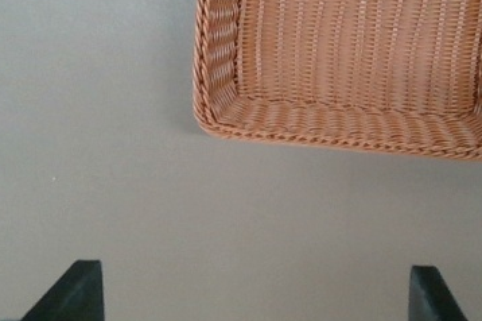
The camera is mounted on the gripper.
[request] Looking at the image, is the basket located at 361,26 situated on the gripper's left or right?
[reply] My answer: right.
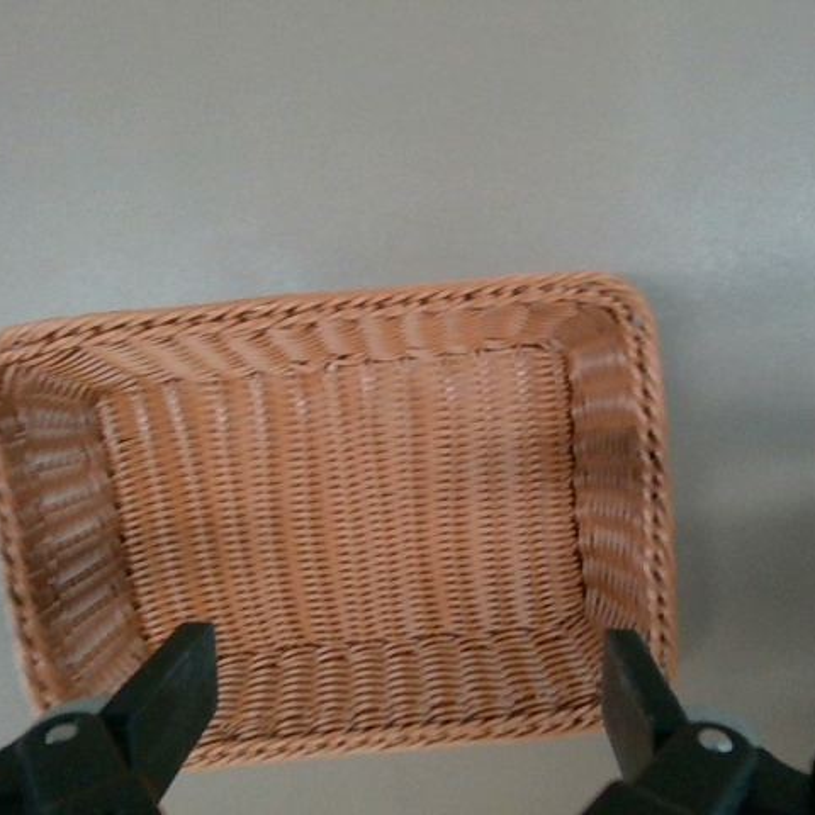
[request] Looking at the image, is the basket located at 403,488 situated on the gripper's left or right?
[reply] My answer: left.
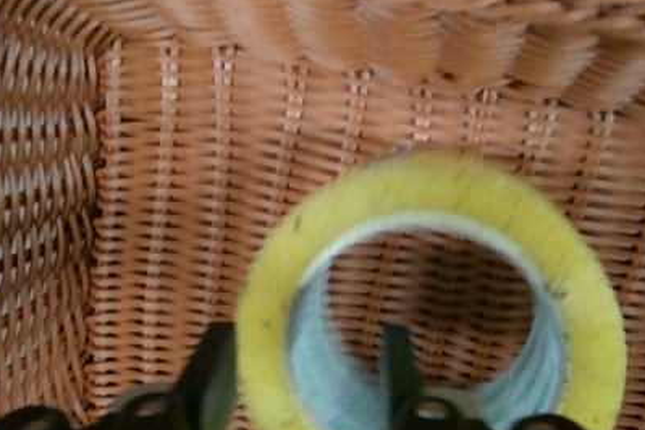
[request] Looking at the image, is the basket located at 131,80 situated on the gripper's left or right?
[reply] My answer: left.
